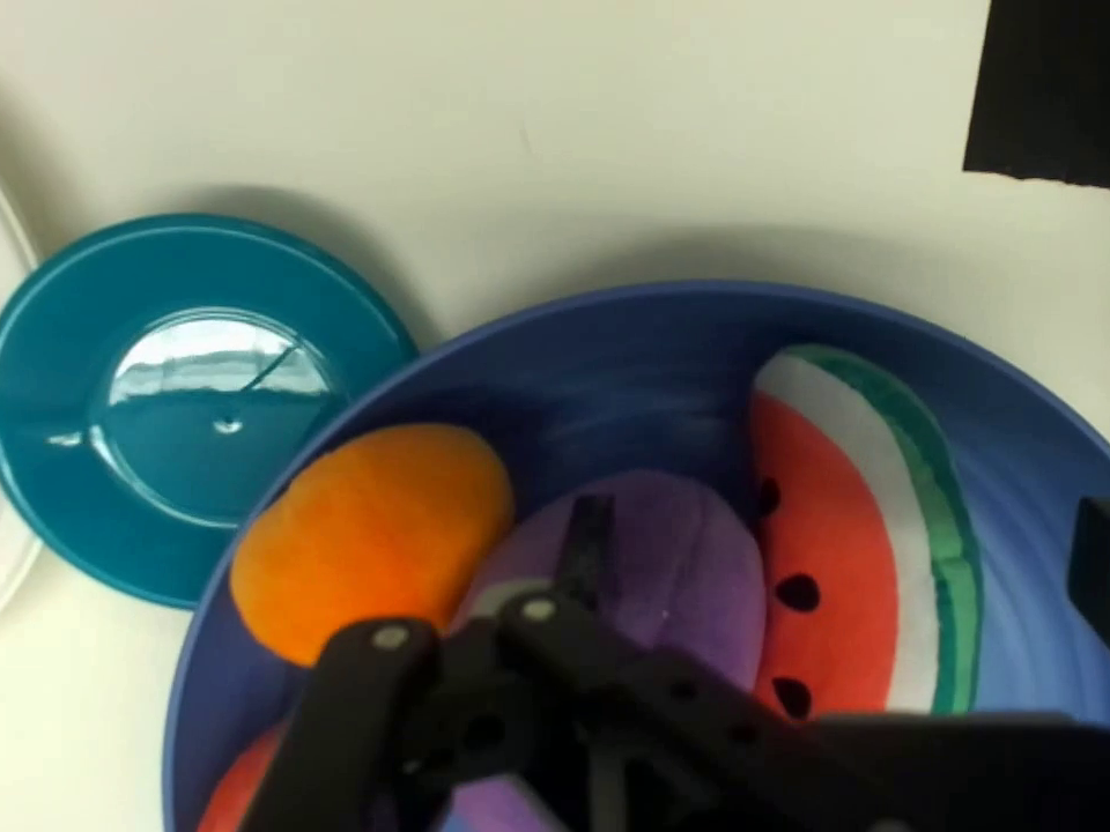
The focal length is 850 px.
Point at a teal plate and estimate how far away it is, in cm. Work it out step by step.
Location: (191, 339)
Edges: (33, 528), (292, 237)
Size in the image = √((292 − 33)² + (528 − 237)²) = 390 px
Actual size ≈ 9.3 cm
Depth = focal length × actual size ÷ size in the image = 850 × 9.3 ÷ 390 = 20.3 cm
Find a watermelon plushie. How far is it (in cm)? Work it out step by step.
Location: (874, 604)
Edges: (762, 533), (973, 530)
Size in the image = √((973 − 762)² + (533 − 530)²) = 211 px
Actual size ≈ 4.4 cm
Depth = focal length × actual size ÷ size in the image = 850 × 4.4 ÷ 211 = 17.7 cm
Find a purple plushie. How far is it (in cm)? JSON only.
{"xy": [685, 570], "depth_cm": 17.0}
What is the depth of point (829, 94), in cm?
20.8
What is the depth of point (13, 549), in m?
0.207
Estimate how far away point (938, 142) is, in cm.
21.1
